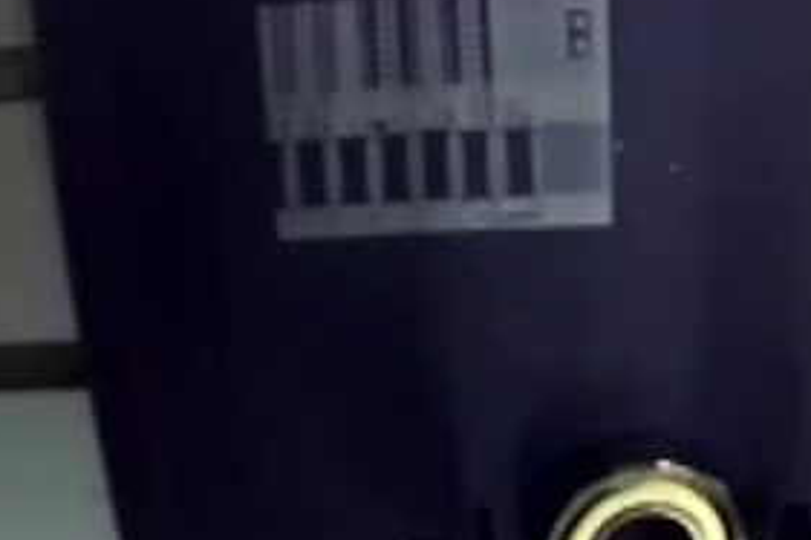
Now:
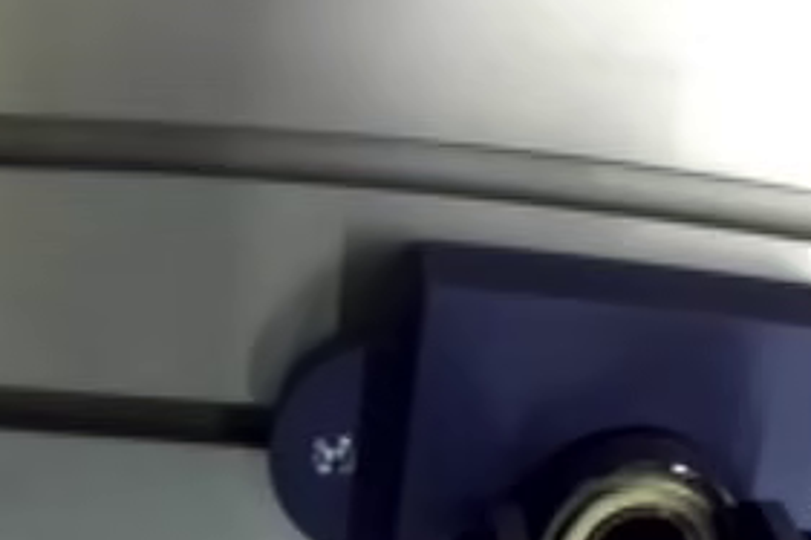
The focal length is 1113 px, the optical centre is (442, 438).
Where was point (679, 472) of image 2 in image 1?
moved
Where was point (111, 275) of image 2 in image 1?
out of view
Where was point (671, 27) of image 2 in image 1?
out of view
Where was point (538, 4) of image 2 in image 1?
out of view
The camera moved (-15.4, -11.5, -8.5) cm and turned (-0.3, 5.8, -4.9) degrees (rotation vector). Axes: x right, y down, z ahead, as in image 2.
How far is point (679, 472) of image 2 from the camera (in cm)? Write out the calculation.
Match in image 1: it moved, so can't triangulate
Depth ≈ 17.2 cm
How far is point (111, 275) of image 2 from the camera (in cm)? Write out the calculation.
Match in image 1: out of view, so can't triangulate
Depth ≈ 18.4 cm
